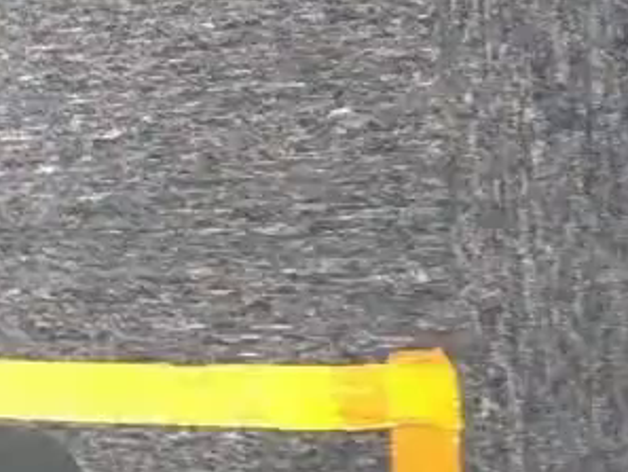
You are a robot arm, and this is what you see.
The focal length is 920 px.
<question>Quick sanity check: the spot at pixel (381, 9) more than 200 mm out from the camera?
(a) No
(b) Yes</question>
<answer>(b) Yes</answer>
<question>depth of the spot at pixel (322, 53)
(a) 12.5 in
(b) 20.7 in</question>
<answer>(b) 20.7 in</answer>
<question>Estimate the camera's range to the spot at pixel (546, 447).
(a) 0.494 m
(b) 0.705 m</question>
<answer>(a) 0.494 m</answer>
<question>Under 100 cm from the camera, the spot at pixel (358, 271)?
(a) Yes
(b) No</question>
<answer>(a) Yes</answer>
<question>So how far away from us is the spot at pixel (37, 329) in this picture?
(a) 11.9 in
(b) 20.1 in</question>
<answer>(b) 20.1 in</answer>
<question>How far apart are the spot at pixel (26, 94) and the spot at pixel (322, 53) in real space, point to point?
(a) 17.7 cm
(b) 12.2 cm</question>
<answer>(a) 17.7 cm</answer>
